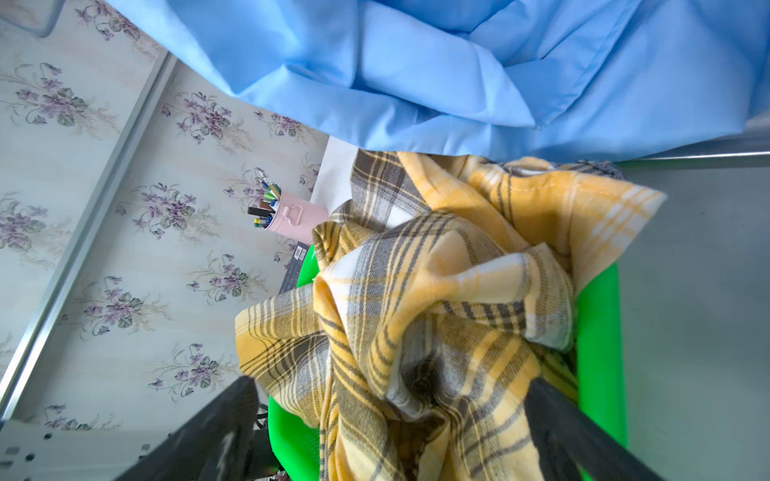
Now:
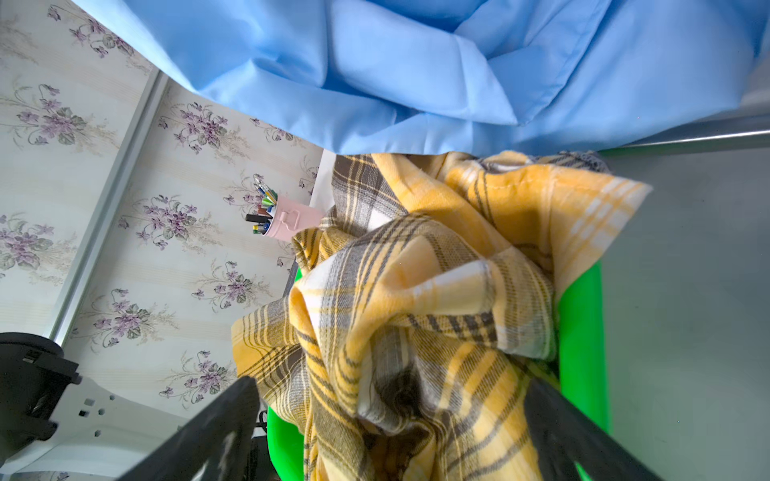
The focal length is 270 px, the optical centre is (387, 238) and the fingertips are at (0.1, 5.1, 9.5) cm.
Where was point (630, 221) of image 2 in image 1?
[647, 225]
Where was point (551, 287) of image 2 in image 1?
[572, 283]
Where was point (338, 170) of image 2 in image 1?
[359, 167]
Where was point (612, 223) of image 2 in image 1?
[631, 226]
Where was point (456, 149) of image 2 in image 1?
[473, 153]
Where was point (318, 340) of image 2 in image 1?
[345, 327]
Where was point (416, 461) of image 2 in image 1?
[430, 447]
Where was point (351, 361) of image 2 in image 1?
[391, 343]
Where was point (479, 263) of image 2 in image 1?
[517, 255]
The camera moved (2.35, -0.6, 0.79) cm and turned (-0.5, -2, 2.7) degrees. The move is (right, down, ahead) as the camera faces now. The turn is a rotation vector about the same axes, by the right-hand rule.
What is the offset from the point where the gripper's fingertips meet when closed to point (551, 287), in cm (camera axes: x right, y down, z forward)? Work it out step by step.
In image 1: (572, 283)
Lens distortion: small
Corrected for the turn = (572, 283) rotated by (0.5, 2, -2.7) degrees = (588, 272)
Parallax in x = 588 - 551 = 37 px
Pixels from centre = 588 - 387 = 201 px
Depth = (focal length * move right - pixels from centre * move ahead) / parallax = (270 * 2.35 - 201 * 0.79) / 37 = (634.5 - 158.79) / 37 = 475.71 / 37 = 12.9 cm
Right of the camera = (x - centre x) * depth / focal length = (551 - 387) * 12.9 / 270 = 7.8 cm
Down from the camera = (y - centre y) * depth / focal length = (287 - 238) * 12.9 / 270 = 2.3 cm
Offset = (right, down, depth) - fingertips = (7.8, 2.3, 12.9) - (0.1, 5.1, 9.5) = (7.7, -2.8, 3.4) cm
Would the fingertips close on that exact spot? no
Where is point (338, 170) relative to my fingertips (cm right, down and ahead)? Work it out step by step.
In image 1: (359, 167)
Lens distortion: small
Corrected for the turn = (359, 167) rotated by (0.5, 2, -2.7) degrees = (365, 166)
Parallax in x = 365 - 338 = 27 px
Pixels from centre = 365 - 387 = -22 px
Depth = (focal length * move right - pixels from centre * move ahead) / parallax = (270 * 2.35 - (-22) * 0.79) / 27 = (634.5 - (-17.38)) / 27 = 651.88 / 27 = 24.1 cm
Right of the camera ≈ -4.4 cm
Down from the camera ≈ -5.7 cm
Offset = (right, down, depth) - fingertips = (-4.4, -5.7, 24.1) - (0.1, 5.1, 9.5) = (-4.5, -10.8, 14.6) cm
Would the fingertips close on that exact spot? no
